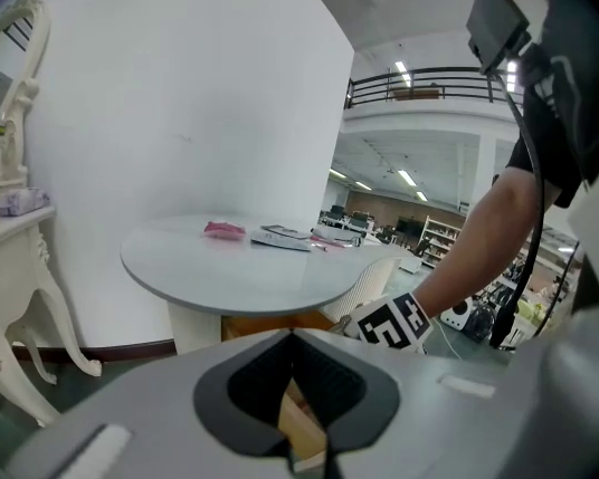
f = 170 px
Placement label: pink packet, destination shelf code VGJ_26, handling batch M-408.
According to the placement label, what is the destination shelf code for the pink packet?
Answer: The destination shelf code for the pink packet is VGJ_26.
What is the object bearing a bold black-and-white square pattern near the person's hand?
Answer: It is a printed visual marker, similar to those used for tracking.
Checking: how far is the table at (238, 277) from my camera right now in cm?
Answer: 21.7
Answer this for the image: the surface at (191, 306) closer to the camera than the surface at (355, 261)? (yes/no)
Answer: Yes
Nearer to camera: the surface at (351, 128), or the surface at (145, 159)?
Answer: surface at (145, 159)
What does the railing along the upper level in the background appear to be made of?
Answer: Dark-coloured metal
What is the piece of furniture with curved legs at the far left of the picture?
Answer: It is a white, ornate dressing table.
